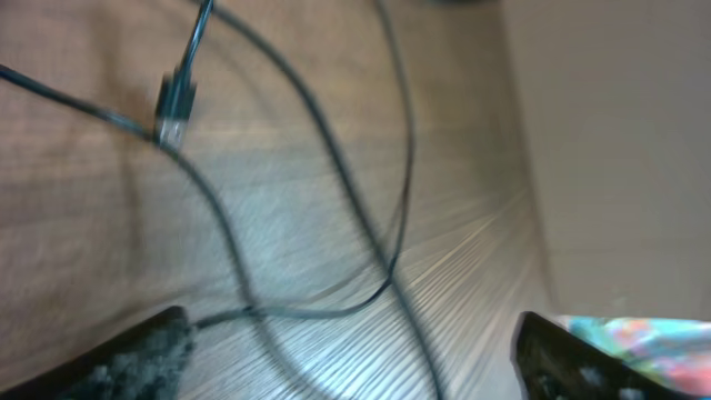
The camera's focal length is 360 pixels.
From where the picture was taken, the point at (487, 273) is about 16.6 in away.
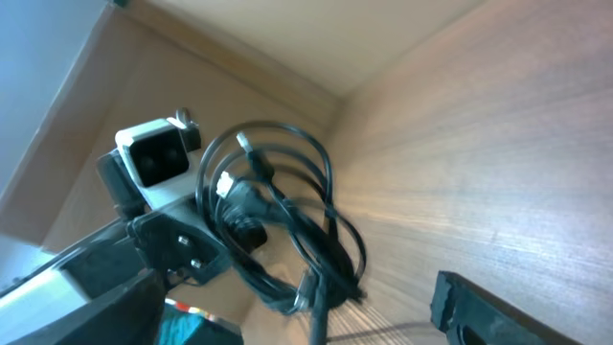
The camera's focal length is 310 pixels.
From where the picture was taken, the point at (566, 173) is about 10.2 in away.
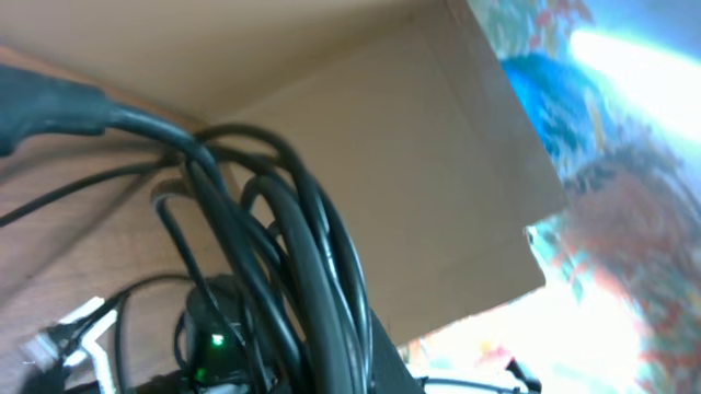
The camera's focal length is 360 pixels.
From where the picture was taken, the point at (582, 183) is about 88.6 in away.
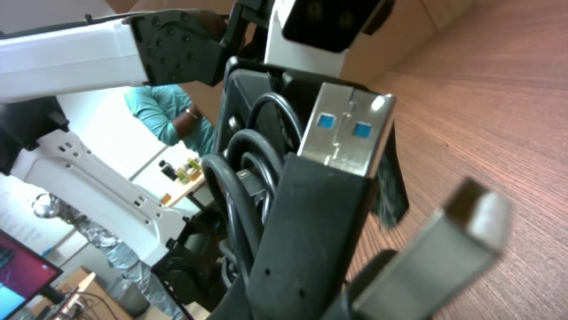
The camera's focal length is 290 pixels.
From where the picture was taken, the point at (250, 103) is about 5.6 in away.
